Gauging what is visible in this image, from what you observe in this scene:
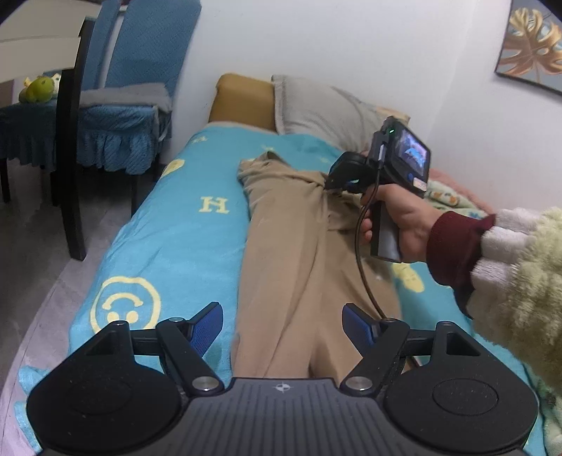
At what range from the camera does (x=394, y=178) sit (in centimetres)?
28.7

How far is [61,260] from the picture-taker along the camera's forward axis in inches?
23.57

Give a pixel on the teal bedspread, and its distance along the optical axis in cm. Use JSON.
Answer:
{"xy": [175, 225], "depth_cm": 31.0}

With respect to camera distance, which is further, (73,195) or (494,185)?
(494,185)

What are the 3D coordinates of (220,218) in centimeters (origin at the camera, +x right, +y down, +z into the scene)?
(-8.5, -3.6, 34.6)

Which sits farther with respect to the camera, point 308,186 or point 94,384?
point 308,186

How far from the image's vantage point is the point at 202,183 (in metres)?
0.416

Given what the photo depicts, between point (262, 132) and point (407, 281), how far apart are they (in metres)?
0.691

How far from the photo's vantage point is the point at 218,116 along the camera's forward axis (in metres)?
0.918

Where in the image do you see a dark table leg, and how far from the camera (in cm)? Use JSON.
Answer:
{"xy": [70, 147], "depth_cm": 44.7}

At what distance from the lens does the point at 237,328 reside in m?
0.200

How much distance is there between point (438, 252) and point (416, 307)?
5.22 inches

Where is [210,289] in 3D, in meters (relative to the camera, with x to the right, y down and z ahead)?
(-0.069, 0.042, 0.241)

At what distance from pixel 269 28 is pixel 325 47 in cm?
25.9

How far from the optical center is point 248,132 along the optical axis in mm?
763

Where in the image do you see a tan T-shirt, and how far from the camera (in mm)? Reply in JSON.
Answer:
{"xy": [291, 253], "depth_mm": 256}

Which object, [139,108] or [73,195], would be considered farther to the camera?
[139,108]

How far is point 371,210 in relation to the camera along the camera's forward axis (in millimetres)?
313

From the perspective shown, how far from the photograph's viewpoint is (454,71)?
0.969 meters

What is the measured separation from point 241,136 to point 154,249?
1.765ft
